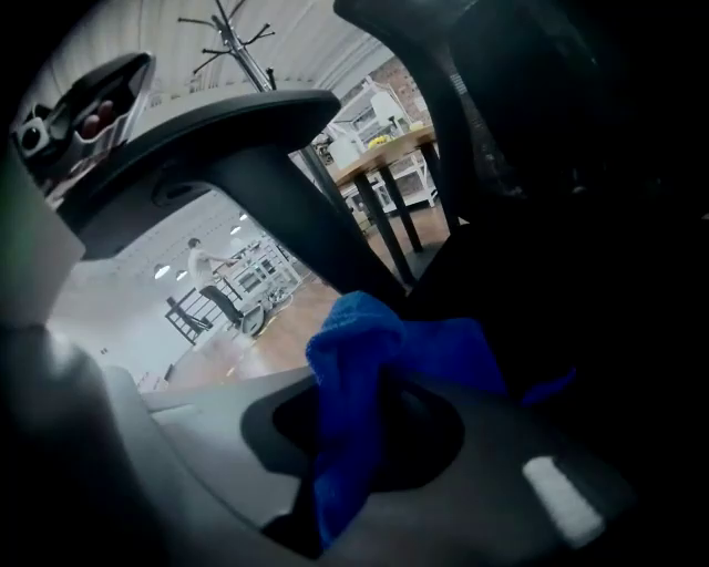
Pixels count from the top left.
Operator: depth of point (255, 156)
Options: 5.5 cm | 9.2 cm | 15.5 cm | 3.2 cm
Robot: 9.2 cm
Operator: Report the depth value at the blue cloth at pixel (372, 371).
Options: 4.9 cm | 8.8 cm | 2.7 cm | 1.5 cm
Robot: 8.8 cm
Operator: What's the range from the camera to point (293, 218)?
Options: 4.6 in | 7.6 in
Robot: 4.6 in
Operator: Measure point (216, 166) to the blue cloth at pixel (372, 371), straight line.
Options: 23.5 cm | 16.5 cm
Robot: 16.5 cm
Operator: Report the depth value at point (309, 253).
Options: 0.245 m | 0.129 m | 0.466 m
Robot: 0.129 m
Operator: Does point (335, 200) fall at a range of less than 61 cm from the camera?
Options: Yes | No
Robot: Yes
